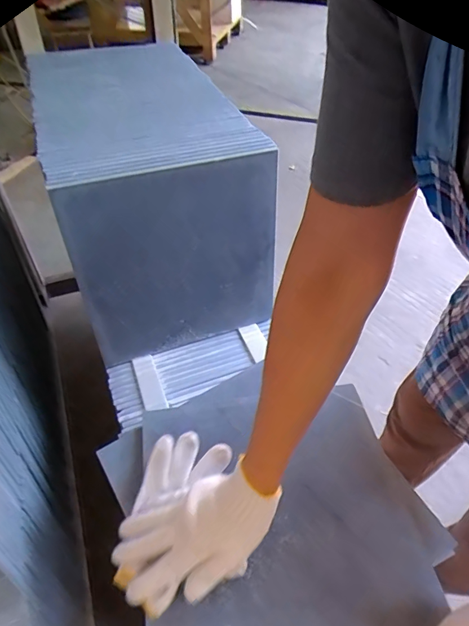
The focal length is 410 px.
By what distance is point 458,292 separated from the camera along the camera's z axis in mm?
587

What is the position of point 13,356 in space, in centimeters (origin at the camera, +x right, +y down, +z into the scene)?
(-39.4, 7.8, 73.5)

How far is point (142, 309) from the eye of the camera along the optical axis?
64.2cm

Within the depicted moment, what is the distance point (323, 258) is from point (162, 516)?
1.064 feet

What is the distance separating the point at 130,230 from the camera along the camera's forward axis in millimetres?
559

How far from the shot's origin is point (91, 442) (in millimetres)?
1153

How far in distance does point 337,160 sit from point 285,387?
20.6 centimetres

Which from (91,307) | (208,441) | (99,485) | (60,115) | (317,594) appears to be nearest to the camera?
(317,594)

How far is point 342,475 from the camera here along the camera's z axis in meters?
0.52

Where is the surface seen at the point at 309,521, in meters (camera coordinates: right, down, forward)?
(0.087, 0.241, 0.478)

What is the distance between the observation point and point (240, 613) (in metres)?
0.41

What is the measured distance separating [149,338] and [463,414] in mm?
478

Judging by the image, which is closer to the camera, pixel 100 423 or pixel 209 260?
pixel 209 260

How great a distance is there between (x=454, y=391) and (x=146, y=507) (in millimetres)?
428

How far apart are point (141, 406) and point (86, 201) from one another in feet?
1.04

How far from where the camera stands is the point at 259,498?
1.351 ft

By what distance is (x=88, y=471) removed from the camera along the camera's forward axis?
43.53 inches

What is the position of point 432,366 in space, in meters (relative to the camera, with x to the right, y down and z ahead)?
(0.291, 0.078, 0.607)

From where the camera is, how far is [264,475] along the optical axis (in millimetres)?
399

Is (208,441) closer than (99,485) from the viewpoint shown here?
Yes

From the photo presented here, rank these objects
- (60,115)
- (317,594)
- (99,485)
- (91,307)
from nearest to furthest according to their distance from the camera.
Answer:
(317,594) < (91,307) < (60,115) < (99,485)

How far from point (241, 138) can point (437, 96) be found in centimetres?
43.7
